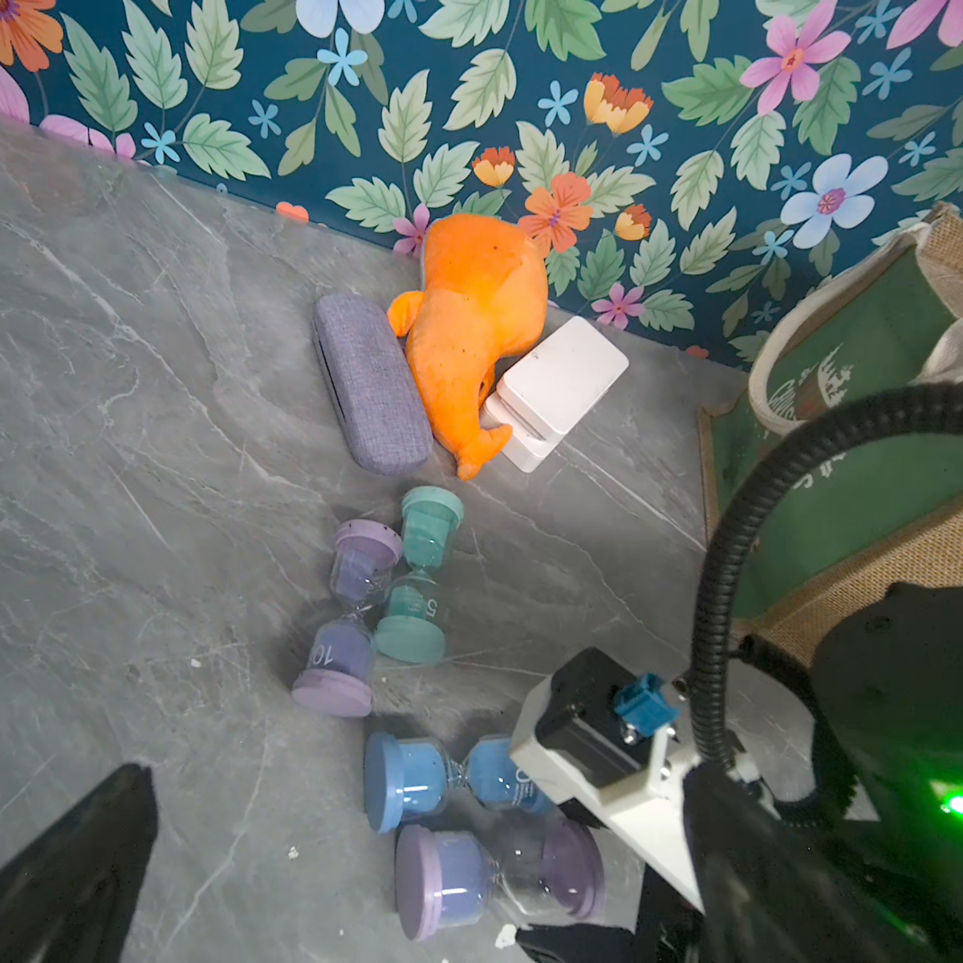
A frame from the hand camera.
(1) Fingertips to the grey fabric case @ column 369, row 379, what's the distance?
Solution: 32.2 centimeters
(2) At what distance from the camera does the orange plush @ column 477, row 312 appear?
Solution: 42.4 centimeters
(3) Tell me the up/down offset of the orange plush @ column 477, row 312 relative to the end effector's line of sight in the wrist image.
Solution: 0.9 centimeters up
(4) How far the fingers are from the canvas bag @ column 926, row 509?
Solution: 37.6 centimeters
(5) Figure out whether the orange plush @ column 477, row 312 lies left or right of the hand.
Solution: right
